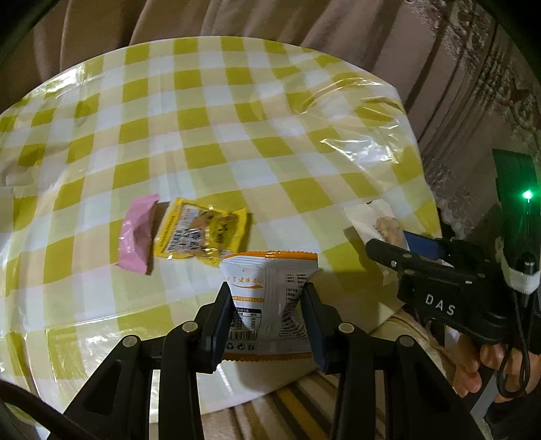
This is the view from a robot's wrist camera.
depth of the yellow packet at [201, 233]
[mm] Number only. 194
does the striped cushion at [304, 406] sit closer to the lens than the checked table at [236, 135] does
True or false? True.
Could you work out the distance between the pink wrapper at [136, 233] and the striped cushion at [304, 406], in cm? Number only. 21.4
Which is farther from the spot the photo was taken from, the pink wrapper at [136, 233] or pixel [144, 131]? pixel [144, 131]
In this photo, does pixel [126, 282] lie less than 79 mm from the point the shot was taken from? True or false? False.
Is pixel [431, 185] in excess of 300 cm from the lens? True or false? False.
